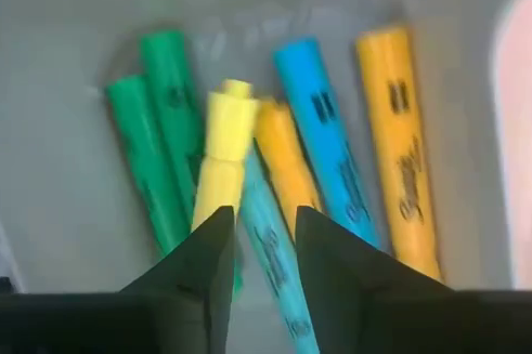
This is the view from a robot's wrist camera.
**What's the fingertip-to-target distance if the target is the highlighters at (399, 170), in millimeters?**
Measured at the fingertips, my distance to the highlighters at (399, 170) is 66 millimeters.

